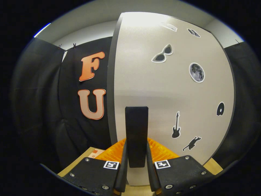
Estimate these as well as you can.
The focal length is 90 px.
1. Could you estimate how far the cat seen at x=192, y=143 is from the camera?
The estimated depth of the cat seen at x=192, y=143 from the camera is 0.140 m.
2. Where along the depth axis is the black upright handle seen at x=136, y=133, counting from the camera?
The camera is separated from the black upright handle seen at x=136, y=133 by 0.111 m.
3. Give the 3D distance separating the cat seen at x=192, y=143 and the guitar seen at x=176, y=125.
The distance from the cat seen at x=192, y=143 to the guitar seen at x=176, y=125 is 0.083 m.
